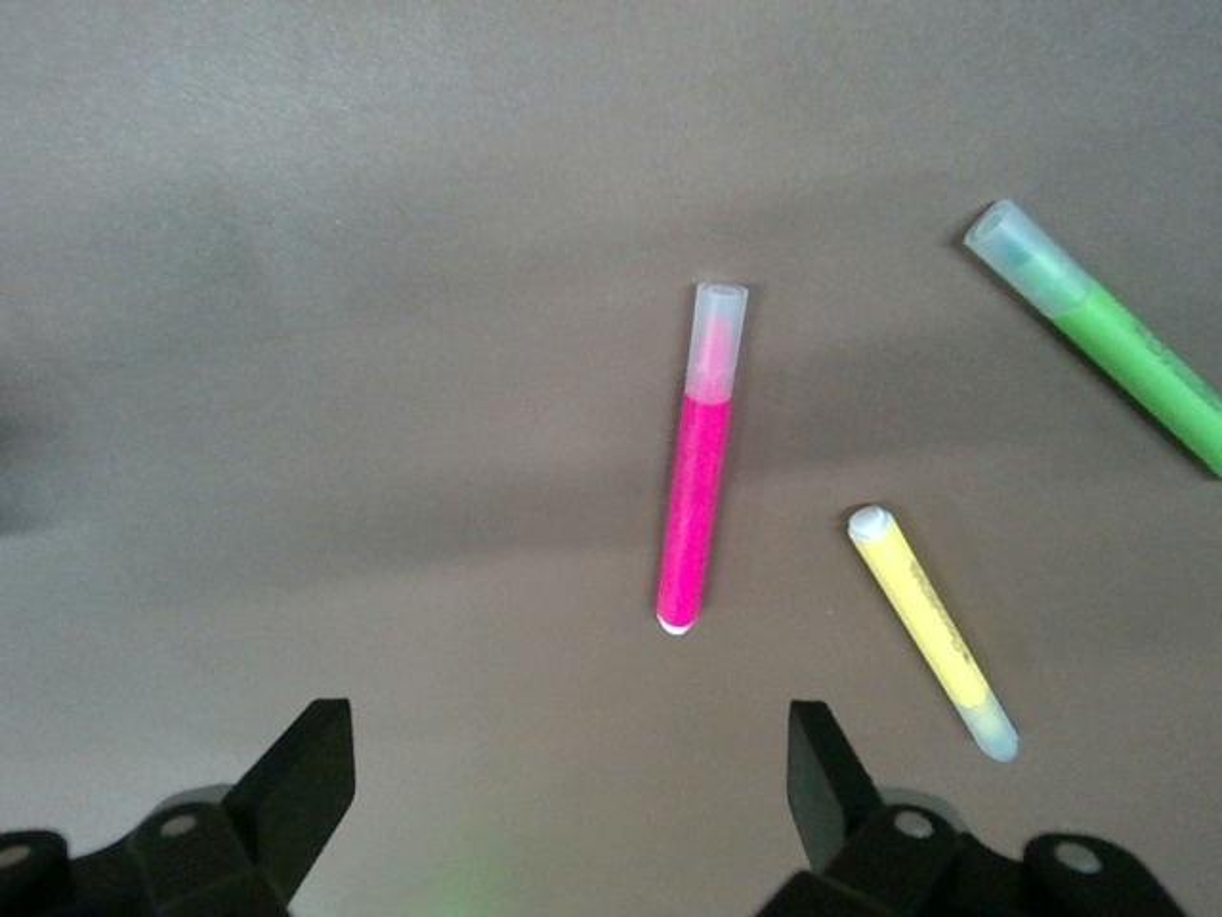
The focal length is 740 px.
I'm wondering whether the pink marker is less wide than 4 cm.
yep
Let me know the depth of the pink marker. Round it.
about 25 cm
